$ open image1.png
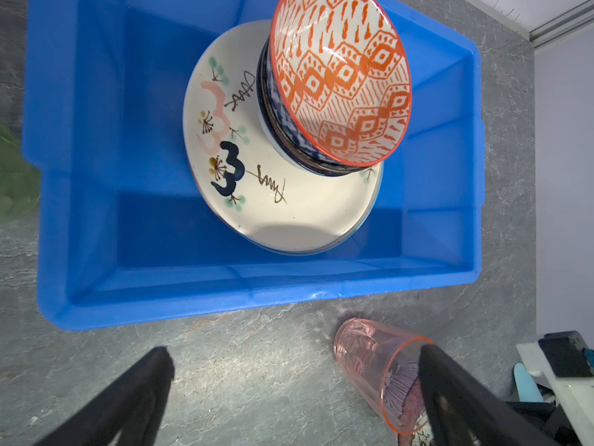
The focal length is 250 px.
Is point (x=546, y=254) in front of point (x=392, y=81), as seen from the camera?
no
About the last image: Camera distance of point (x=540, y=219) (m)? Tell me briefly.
Approximately 0.534 meters.
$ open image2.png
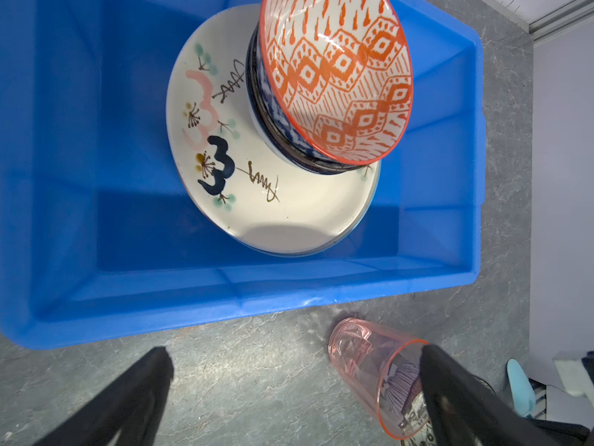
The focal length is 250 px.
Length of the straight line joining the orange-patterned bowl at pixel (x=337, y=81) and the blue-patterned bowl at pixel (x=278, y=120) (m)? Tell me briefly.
~0.088 meters
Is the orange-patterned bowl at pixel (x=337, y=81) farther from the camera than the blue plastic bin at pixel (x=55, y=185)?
yes
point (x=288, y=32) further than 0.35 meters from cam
no
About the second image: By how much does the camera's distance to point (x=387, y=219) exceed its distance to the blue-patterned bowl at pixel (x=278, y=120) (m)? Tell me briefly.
Something like 0.190 meters.
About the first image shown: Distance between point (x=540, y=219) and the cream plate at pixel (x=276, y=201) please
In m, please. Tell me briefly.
roughly 0.600 meters
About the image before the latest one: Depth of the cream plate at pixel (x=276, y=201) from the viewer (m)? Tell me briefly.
0.239 meters or so.
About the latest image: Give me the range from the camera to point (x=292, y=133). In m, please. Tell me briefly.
0.144 meters, roughly.
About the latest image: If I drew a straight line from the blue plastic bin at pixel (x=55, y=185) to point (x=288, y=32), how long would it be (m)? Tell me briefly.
That's roughly 0.168 meters.
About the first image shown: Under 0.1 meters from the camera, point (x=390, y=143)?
no
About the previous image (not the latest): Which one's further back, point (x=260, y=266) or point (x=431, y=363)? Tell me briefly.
Probably point (x=260, y=266).
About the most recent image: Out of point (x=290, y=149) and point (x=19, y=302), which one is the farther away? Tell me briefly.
Point (x=290, y=149), it's more distant.
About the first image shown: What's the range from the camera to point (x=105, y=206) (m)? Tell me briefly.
Maybe 0.178 meters.
